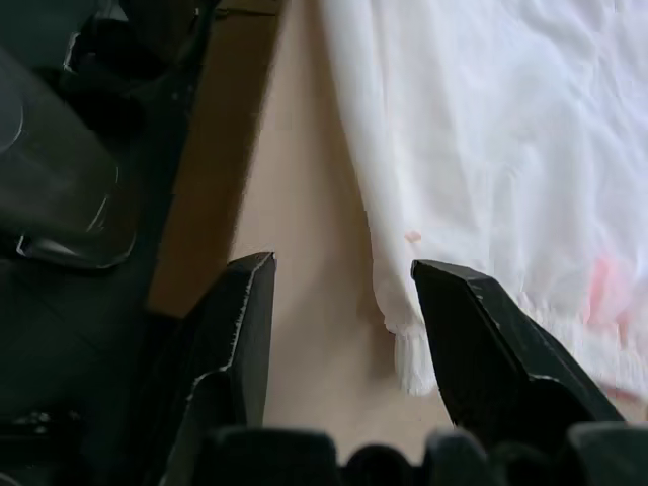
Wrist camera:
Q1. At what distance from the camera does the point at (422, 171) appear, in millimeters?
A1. 162 millimeters.

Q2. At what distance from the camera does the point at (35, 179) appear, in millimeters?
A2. 232 millimeters.

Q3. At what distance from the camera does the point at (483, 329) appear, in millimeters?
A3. 67 millimeters.

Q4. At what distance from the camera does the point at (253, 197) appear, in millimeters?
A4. 133 millimeters.

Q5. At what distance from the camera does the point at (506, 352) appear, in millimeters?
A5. 62 millimeters.

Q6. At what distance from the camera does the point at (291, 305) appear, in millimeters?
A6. 136 millimeters.

